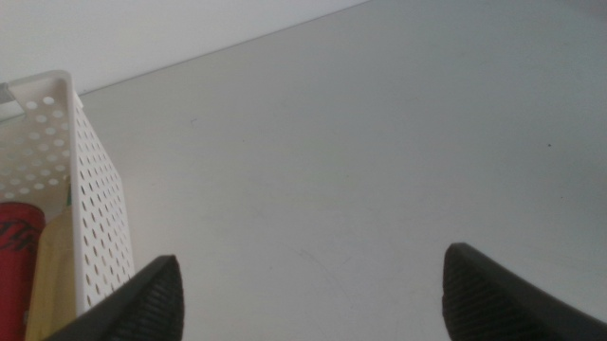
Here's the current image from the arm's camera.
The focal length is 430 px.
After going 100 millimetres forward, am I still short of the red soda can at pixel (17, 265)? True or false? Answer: True.
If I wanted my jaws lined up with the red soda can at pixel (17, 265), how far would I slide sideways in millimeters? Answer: Left by 246 millimetres.
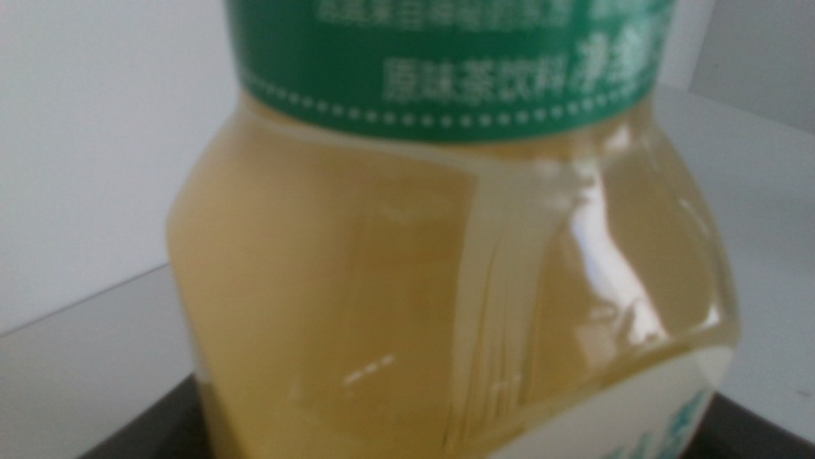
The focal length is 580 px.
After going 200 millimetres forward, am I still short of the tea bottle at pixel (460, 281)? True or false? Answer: False.
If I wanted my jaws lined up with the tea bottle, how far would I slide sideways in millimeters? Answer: Right by 22 millimetres.
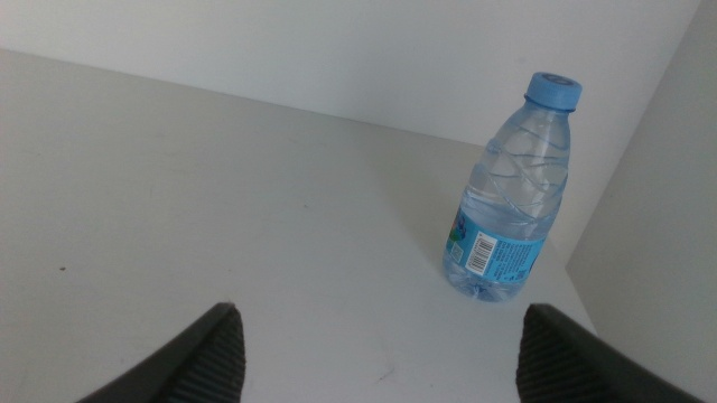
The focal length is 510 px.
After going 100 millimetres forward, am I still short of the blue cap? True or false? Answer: True.
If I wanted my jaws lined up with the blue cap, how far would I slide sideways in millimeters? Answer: Right by 114 millimetres.
